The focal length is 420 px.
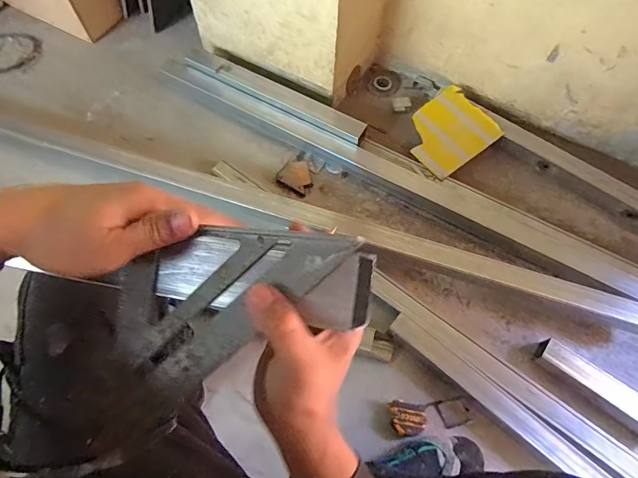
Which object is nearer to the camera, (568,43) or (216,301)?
(216,301)

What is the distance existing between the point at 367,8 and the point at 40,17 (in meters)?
1.063

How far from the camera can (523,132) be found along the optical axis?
1.105 m

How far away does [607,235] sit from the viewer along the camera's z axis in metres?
1.002

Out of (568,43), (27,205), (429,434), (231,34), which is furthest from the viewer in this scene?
(231,34)

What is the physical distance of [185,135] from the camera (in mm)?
1122

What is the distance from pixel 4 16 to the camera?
1.260m

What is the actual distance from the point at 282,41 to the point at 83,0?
1.881ft

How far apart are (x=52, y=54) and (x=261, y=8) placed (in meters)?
0.658

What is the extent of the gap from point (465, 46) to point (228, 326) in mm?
1022

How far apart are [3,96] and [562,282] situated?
1.448 m

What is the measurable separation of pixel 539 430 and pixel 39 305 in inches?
32.83

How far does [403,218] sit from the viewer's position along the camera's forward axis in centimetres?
103.1

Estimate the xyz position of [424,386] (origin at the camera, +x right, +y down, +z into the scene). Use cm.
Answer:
(21.2, 29.8, 85.1)

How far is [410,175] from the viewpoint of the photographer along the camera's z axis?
1033 mm

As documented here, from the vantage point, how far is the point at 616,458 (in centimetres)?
77.6

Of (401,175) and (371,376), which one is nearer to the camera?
(371,376)

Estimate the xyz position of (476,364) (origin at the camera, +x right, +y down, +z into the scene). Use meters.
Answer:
(0.321, 0.258, 0.863)

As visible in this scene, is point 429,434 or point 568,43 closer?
point 429,434

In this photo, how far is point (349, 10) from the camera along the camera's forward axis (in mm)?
917

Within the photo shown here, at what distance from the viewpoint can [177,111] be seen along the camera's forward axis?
45.20 inches

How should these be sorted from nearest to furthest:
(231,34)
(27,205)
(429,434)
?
(27,205) < (429,434) < (231,34)

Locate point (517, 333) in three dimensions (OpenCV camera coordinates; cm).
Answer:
(42.6, 20.2, 90.7)
